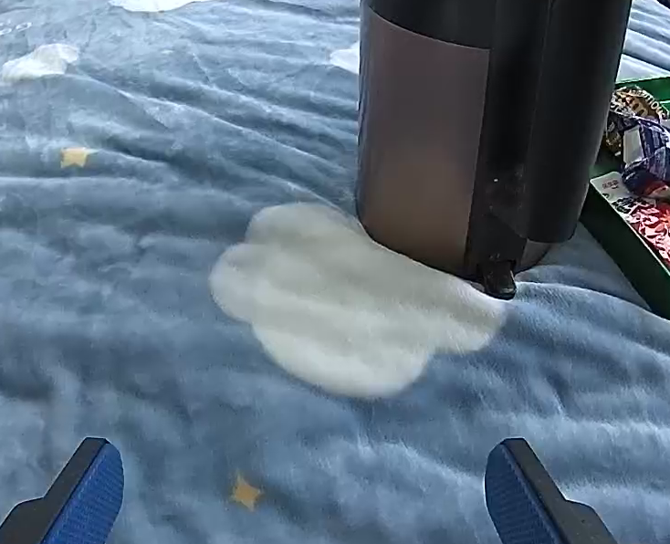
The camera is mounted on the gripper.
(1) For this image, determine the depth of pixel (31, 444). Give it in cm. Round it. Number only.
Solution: 26
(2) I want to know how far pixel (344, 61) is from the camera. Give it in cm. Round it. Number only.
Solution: 51
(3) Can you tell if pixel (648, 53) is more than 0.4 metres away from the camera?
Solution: Yep.
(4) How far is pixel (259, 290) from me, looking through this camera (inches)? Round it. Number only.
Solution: 13
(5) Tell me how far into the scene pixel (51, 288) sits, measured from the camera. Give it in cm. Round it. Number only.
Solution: 33
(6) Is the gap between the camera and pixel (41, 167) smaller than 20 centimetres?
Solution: Nope.
